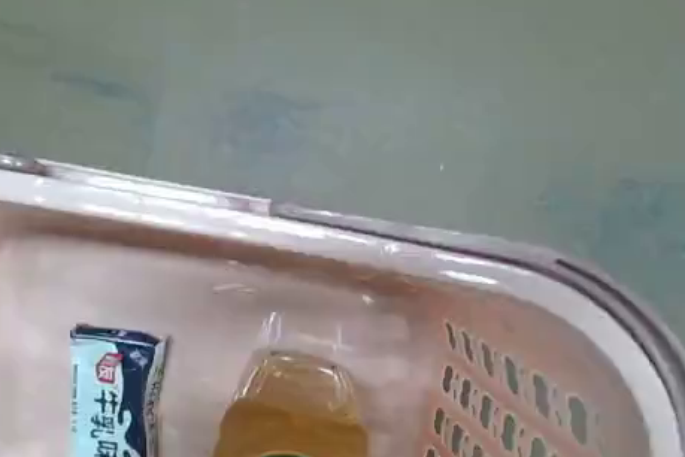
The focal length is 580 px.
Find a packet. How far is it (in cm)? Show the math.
Position in the image: (112, 423)
Opposite edges: (72, 409), (157, 413)
Size in the image = sqrt((157 - 72)**2 + (413 - 409)**2) = 85 px
Real size ~ 4.2 cm
Distance = focal length * real size / size in the image = 580 * 4.2 / 85 = 28.7 cm
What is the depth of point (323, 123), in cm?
29.1
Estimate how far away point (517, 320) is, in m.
0.17
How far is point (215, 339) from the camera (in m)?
0.30
